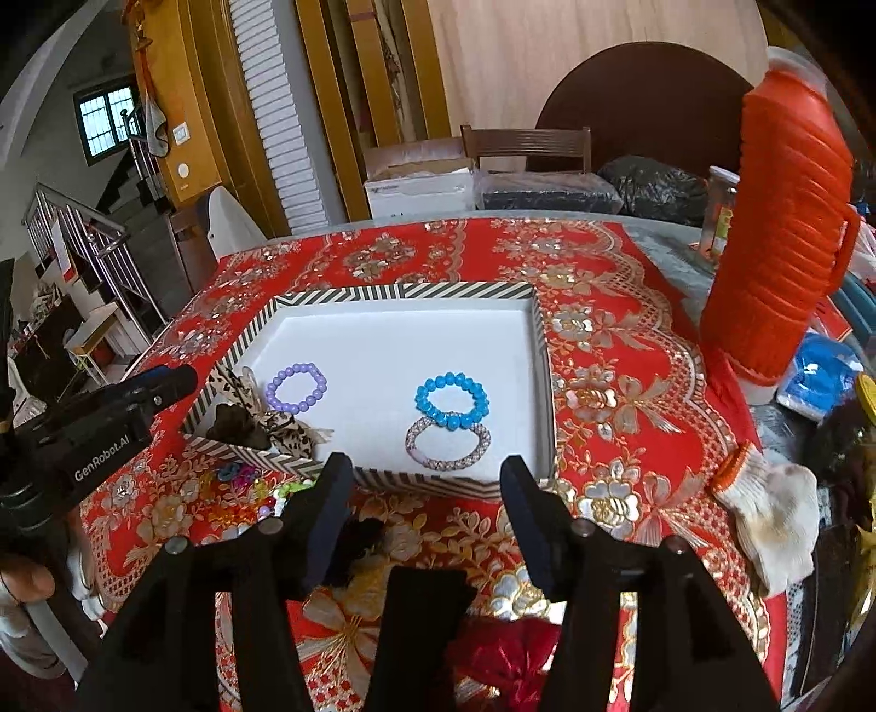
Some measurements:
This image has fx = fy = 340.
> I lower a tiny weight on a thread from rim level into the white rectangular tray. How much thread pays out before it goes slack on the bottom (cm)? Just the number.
3.2
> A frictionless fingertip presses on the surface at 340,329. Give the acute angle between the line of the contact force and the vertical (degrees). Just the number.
2
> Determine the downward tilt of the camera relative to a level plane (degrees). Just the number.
42
